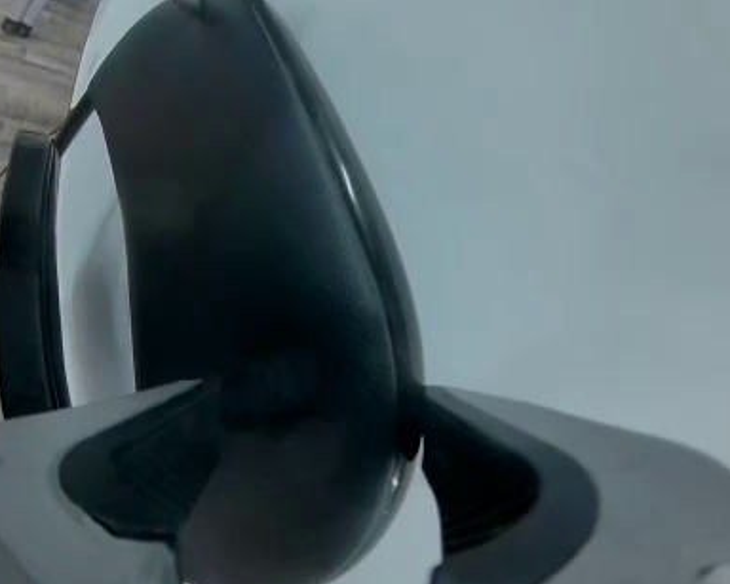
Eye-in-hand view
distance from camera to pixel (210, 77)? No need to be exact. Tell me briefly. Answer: Somewhere near 100 mm.
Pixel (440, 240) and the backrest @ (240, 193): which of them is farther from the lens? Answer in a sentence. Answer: That's pixel (440, 240).
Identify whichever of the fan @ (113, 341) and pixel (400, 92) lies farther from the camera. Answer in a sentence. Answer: I can't find the fan in this picture.
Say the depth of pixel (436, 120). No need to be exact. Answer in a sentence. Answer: The camera is 124 mm from pixel (436, 120).
